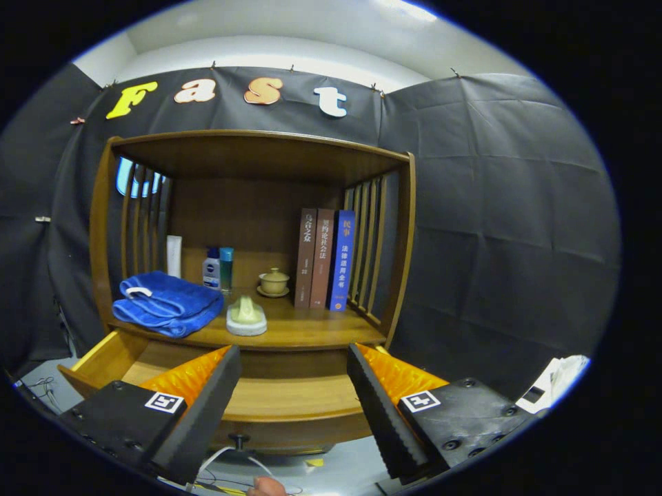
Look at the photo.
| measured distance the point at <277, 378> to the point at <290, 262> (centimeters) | 38.8 |
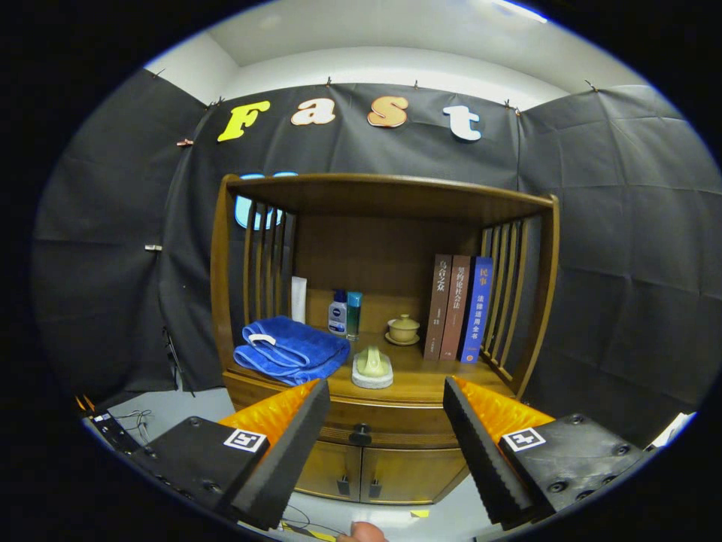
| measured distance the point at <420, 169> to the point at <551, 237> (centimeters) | 85.6 |
